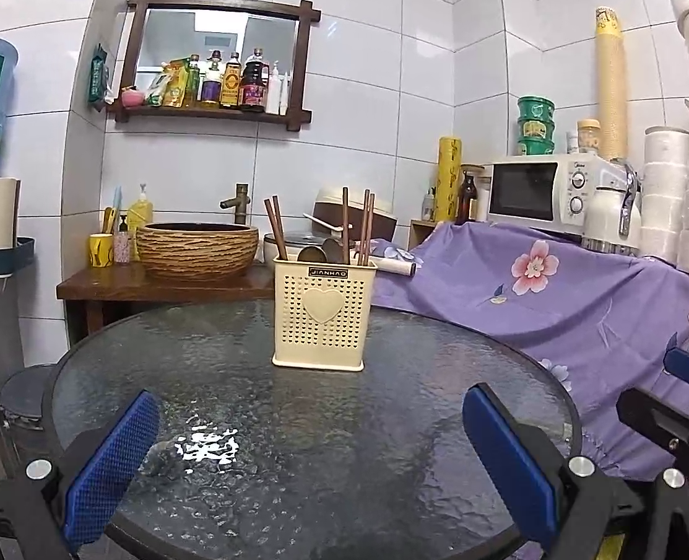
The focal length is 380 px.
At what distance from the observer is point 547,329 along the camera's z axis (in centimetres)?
82.2

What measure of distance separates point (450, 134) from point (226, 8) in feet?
3.734

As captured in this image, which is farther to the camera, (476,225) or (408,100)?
(408,100)

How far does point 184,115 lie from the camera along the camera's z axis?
47.44 inches

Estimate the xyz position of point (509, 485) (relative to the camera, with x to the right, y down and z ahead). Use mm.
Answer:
(45, 54, 83)

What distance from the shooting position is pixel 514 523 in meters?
0.247

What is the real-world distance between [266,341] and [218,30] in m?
1.283

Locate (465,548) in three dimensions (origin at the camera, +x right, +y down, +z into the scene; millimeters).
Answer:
(97, 203, 226)

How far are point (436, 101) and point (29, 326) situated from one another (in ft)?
6.032

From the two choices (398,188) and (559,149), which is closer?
(559,149)

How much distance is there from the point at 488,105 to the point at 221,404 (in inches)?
60.18

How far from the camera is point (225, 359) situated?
1.777 feet

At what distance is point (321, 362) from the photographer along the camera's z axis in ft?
1.789

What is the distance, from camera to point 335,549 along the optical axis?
225mm

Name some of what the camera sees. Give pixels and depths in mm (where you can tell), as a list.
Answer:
- purple floral cloth [590, 308]: 763 mm
- woven basin [197, 248]: 954 mm
- white microwave [538, 192]: 1095 mm
- cream utensil holder [322, 313]: 528 mm
- round glass desk [250, 481]

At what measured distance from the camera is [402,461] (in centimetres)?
34.5

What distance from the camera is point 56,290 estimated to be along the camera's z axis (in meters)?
0.796

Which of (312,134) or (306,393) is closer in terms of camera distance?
(306,393)
